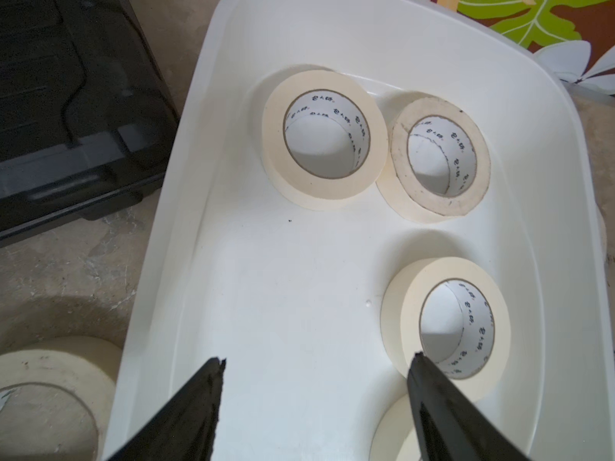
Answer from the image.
Tell me whether the point at (350, 157) is closer to the camera than the point at (127, 192). Return a boolean.
False
does the point at (381, 23) sit further than 20 inches away from the lens
Return a boolean.
False
I want to know how far the point at (108, 266) is from the camera. Answer in inches. Digits only.
8.4
